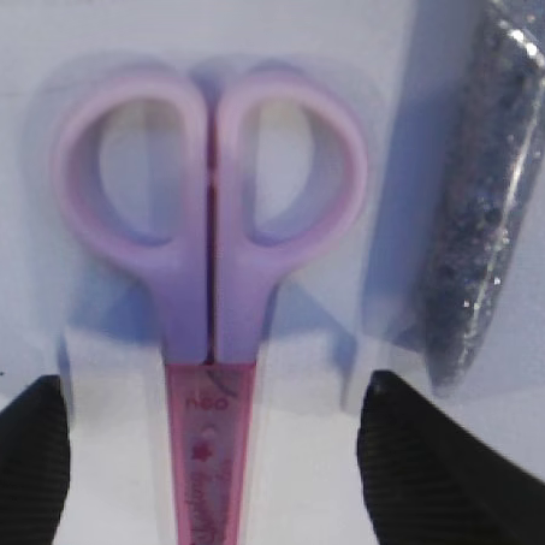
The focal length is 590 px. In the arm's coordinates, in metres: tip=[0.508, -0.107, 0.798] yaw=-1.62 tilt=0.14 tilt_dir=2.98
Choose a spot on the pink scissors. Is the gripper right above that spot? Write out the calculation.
Pink scissors: pixel (211, 313)
Where the gripper would land: (211, 390)
Error right in the picture ≈ 0.000 m
Error up in the picture ≈ 0.019 m
Picture right, in the arm's axes = (cos(yaw), sin(yaw)) = (cos(-1.62), sin(-1.62)) = (-0.049, -0.999)
Picture up, in the arm's axes = (-sin(yaw), cos(yaw)) = (0.999, -0.049)
Move = error right × picture right + error up × picture up = 0.000 × (-0.049, -0.999) + 0.019 × (0.999, -0.049) = (0.019, -0.001) m
Goal = tip + move = (0.508, -0.107) + (0.019, -0.001) = (0.527, -0.108) m
Distance to move = √(0.019² + (-0.001)²) = 0.019 m
Lined up (within 0.02 m)? 0.019 < 0.02, so yes
